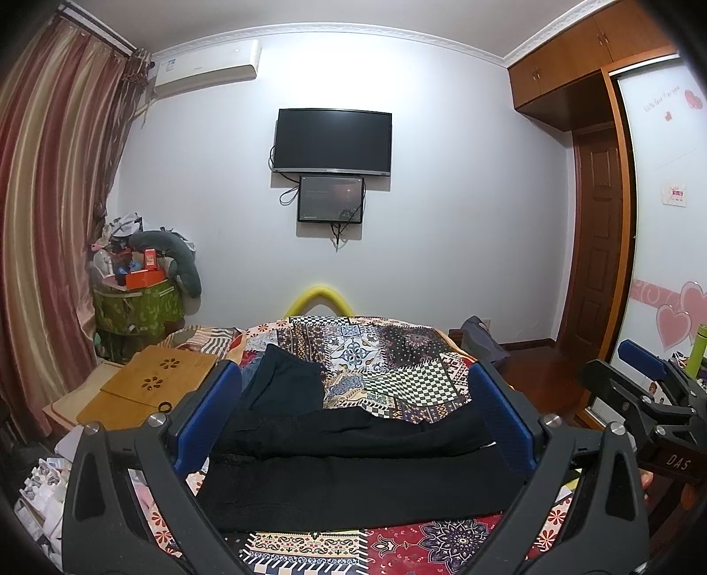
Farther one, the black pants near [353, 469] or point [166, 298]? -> Point [166, 298].
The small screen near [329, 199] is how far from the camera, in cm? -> About 158.0 cm.
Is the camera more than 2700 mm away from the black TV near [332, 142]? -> No.
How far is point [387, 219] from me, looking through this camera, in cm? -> About 171.3 cm.
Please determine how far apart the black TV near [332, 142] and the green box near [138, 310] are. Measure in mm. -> About 1551 mm.
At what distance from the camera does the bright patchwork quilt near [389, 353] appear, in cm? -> About 90.8 cm.
